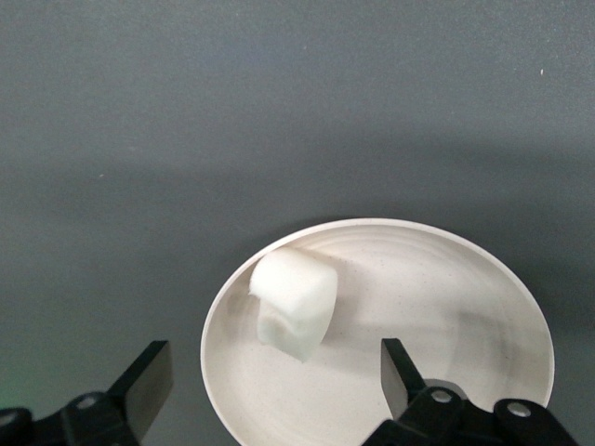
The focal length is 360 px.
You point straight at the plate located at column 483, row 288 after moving 0.112 metres right and 0.025 metres up.
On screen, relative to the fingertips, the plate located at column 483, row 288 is higher.
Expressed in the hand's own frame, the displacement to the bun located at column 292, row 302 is 0.006 metres right, 0.021 metres up and 0.025 metres forward.
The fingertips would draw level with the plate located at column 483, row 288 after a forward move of 0.037 metres.
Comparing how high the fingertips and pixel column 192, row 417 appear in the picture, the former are higher.
